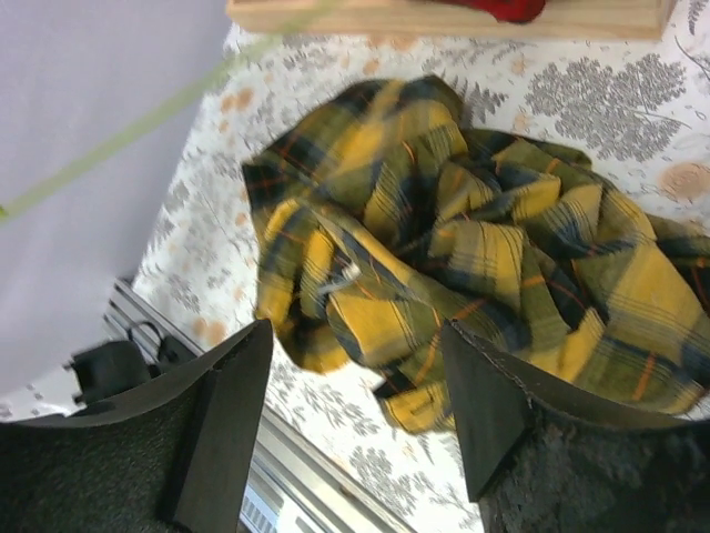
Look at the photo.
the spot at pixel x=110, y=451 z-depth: 5.4 centimetres
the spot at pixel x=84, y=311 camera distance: 75.6 centimetres
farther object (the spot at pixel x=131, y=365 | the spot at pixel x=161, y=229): the spot at pixel x=161, y=229
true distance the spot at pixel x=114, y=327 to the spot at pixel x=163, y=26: 50.9 centimetres
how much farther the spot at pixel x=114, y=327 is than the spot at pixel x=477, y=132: 34.5 centimetres
